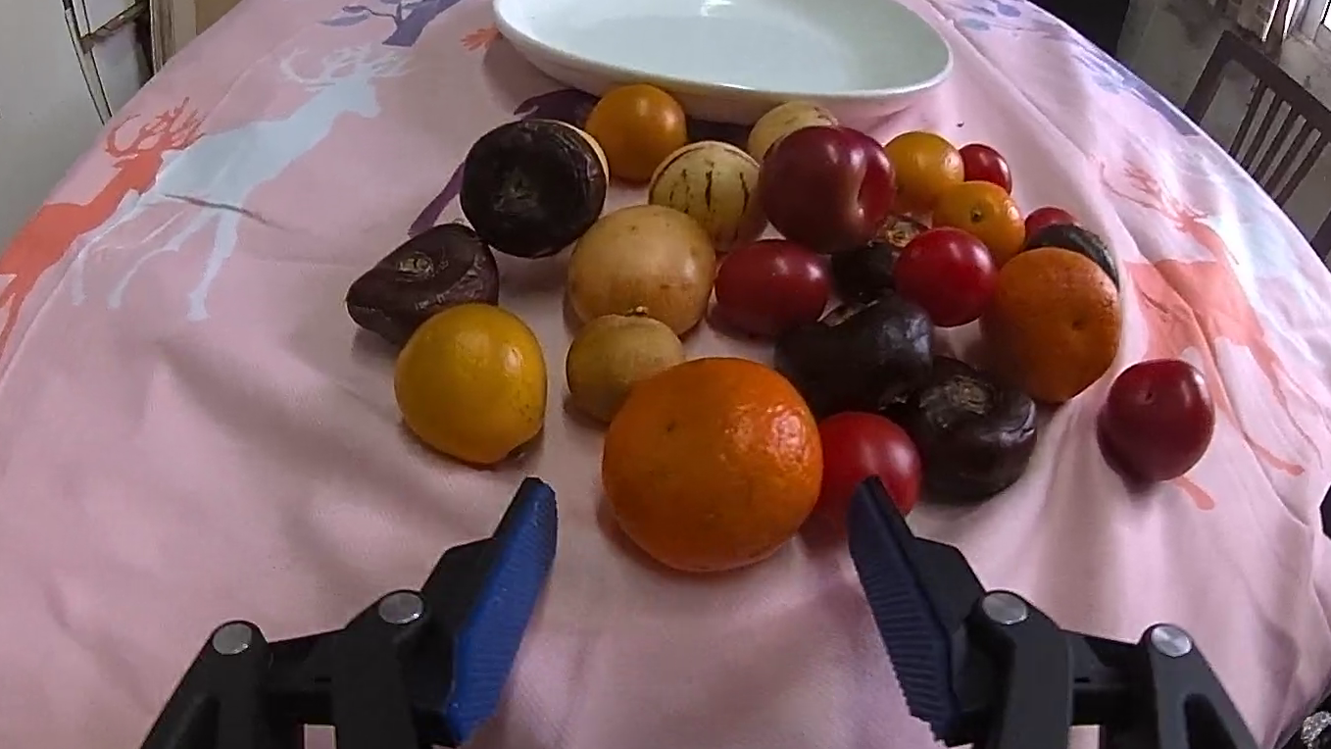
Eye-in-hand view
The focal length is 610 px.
Q1. Would the large orange seen at (710, 446) make it through a 10 cm-wide passage? Format: JSON
A1. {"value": true}

Q2. What's the z-distance of the large orange seen at (710, 446) from the camera? Measure in cm. Format: JSON
A2. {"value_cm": 10.9}

Q3. Give me the depth of the white plate seen at (737, 34). Measure in cm. Format: JSON
A3. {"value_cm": 33.2}

